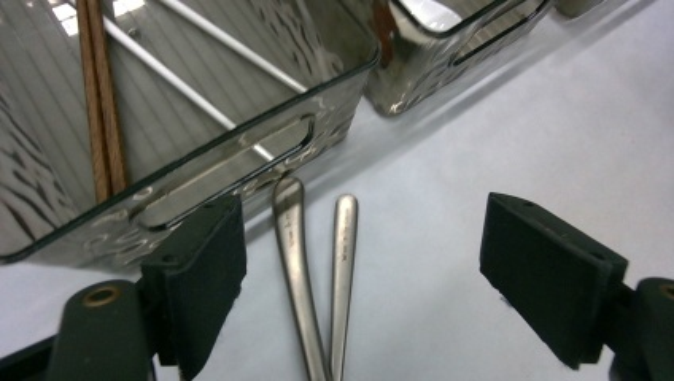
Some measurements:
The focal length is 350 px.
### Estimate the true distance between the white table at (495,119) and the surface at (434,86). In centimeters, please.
5.1cm.

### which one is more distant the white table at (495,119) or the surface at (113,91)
The white table at (495,119).

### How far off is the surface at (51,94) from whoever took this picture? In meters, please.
0.194m.

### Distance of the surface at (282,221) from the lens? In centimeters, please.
18.8cm.

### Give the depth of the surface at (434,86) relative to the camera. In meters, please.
0.216m.

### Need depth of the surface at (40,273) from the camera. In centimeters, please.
16.8cm.

